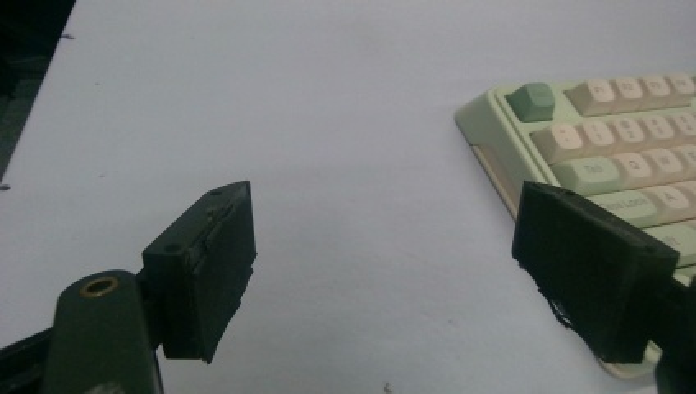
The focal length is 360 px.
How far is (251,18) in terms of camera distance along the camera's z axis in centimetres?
26.2

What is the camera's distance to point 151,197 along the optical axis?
0.540 feet

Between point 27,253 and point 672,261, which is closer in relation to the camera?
point 672,261

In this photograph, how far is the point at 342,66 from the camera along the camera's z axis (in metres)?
0.239

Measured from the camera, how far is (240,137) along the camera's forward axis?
193 millimetres

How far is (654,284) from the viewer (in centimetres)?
6.5

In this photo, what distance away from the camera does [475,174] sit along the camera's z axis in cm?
19.5

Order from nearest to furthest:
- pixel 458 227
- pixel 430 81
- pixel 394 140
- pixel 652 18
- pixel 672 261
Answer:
pixel 672 261
pixel 458 227
pixel 394 140
pixel 430 81
pixel 652 18

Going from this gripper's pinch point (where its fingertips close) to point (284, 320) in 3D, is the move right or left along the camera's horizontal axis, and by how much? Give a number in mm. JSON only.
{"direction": "left", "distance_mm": 34}

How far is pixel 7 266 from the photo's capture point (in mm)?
140

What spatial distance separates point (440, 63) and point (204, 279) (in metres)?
0.237

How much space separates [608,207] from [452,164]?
0.074m

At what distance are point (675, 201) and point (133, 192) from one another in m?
0.243

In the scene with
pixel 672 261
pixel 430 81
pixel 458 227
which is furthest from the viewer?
pixel 430 81

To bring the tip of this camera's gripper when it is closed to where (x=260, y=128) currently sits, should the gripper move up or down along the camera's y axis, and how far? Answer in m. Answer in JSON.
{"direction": "up", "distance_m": 0.040}

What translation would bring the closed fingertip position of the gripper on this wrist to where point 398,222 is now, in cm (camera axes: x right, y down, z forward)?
(1.4, 1.0, 5.9)

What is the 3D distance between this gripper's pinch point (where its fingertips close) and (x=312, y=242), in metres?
0.057

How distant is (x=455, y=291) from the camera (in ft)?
0.499

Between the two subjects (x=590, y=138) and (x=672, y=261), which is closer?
(x=672, y=261)

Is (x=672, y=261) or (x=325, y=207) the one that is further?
(x=325, y=207)

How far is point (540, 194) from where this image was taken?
0.088m

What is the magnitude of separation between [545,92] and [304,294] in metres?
0.153

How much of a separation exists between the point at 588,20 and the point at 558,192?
1.072 feet

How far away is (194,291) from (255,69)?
0.193m

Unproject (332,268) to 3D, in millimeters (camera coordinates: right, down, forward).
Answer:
(-7, 30, 151)

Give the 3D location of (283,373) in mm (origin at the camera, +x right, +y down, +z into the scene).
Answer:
(-23, 62, 125)

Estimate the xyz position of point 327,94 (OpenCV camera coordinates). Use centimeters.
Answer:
(-1.3, -6.4, 22.1)
